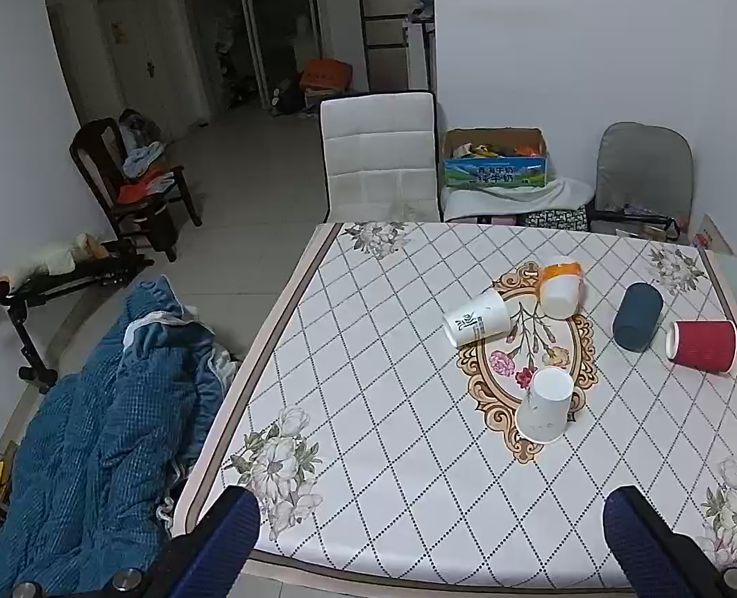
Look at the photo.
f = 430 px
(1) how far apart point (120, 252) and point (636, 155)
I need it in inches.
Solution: About 102.7 inches apart.
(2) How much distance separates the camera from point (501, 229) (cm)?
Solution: The camera is 88.1 centimetres from point (501, 229).
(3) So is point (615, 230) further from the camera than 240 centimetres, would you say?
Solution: no
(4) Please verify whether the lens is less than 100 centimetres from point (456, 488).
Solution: yes
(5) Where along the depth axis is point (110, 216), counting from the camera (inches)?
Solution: 88.9 inches.
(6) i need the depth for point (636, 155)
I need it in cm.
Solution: 129.0 centimetres from the camera.
